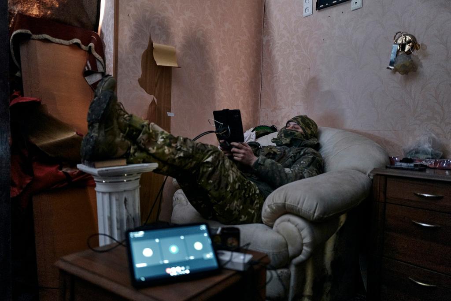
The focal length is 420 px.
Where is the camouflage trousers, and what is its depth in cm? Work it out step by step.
Position in the image: (201, 175)
Endpoints: (139, 133), (261, 217)
Size in the image = sqrt((261 - 139)**2 + (217 - 133)**2) = 148 px
Actual size ~ 63.7 cm
Depth = focal length * actual size / size in the image = 420 * 63.7 / 148 = 180.8 cm
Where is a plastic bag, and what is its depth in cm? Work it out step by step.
Position in the image: (424, 148)
Endpoints: (403, 152), (440, 145)
Size in the image = sqrt((440 - 403)**2 + (152 - 145)**2) = 38 px
Actual size ~ 20.7 cm
Depth = focal length * actual size / size in the image = 420 * 20.7 / 38 = 228.8 cm
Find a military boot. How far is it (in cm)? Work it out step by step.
Position in the image: (104, 126)
Endpoints: (102, 160), (107, 75)
Size in the image = sqrt((107 - 102)**2 + (160 - 75)**2) = 85 px
Actual size ~ 31.0 cm
Depth = focal length * actual size / size in the image = 420 * 31.0 / 85 = 153.2 cm
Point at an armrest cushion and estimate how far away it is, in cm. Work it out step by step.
Position in the image: (317, 196)
Endpoints: (261, 210), (371, 183)
Size in the image = sqrt((371 - 261)**2 + (210 - 183)**2) = 113 px
Actual size ~ 48.5 cm
Depth = focal length * actual size / size in the image = 420 * 48.5 / 113 = 180.3 cm
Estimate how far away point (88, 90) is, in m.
2.53
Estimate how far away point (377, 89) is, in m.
2.57
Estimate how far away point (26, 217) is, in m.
2.17
